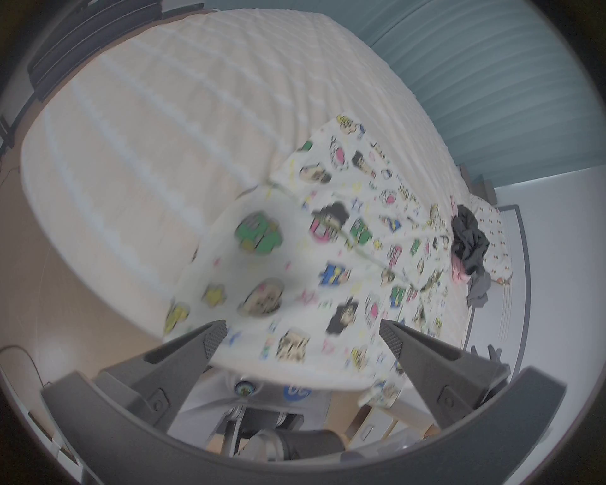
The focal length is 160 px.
So how far away from us is the surface at [198, 143] in this picture?
=> The surface at [198, 143] has a depth from the camera of 6.2 inches.
Could you work out the distance between the surface at [210, 310] and the surface at [198, 143]?
=> The surface at [210, 310] and the surface at [198, 143] sit about 7.5 inches from each other.
How far from the camera would you say the surface at [393, 371] is?
=> The camera is separated from the surface at [393, 371] by 11.3 inches.
the depth at the surface at [218, 238]?
=> The distance between the lens and the surface at [218, 238] is 6.2 inches.
How far back from the lens is the surface at [210, 310]?
=> The range from the camera to the surface at [210, 310] is 5.9 inches.
Which is closer to where the photo was taken from, the surface at [275, 272] or the surface at [424, 163]?
=> For the surface at [275, 272] versus the surface at [424, 163], closer to the camera is the surface at [275, 272].
What's the camera's distance to the surface at [326, 221]?
=> The range from the camera to the surface at [326, 221] is 8.7 inches.
Using depth, how far is the surface at [326, 221] from the surface at [393, 371]?
=> The Euclidean distance from the surface at [326, 221] to the surface at [393, 371] measures 14.9 inches.
